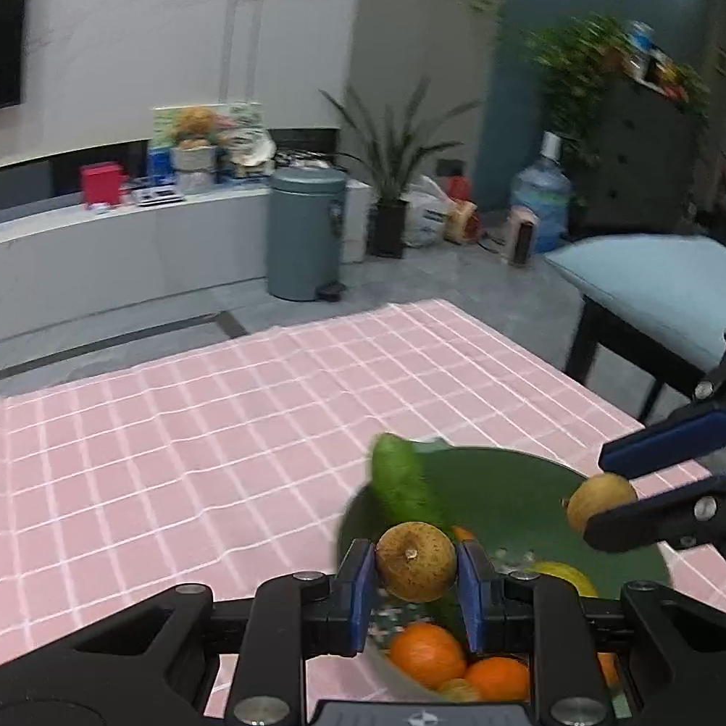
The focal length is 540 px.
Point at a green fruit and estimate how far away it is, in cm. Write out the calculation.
Pixel: (402, 482)
Endpoints: (378, 499), (426, 479)
Apparent size = √((426 − 378)² + (499 − 479)²) = 52 px
Real size ≈ 2.9 cm
Depth = focal length × real size / apparent size = 540 × 2.9 / 52 = 30.1 cm
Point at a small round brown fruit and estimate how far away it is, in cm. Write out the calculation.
Pixel: (416, 563)
Endpoints: (416, 522), (416, 603)
Apparent size = 603 − 522 = 81 px
Real size ≈ 2.4 cm
Depth = focal length × real size / apparent size = 540 × 2.4 / 81 = 16.0 cm
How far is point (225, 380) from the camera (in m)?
0.52
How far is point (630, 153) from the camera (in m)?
2.48
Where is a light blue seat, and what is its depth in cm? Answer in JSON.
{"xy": [659, 282], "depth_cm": 67.9}
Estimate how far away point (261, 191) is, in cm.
156.6
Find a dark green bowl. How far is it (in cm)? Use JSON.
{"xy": [493, 482], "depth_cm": 36.5}
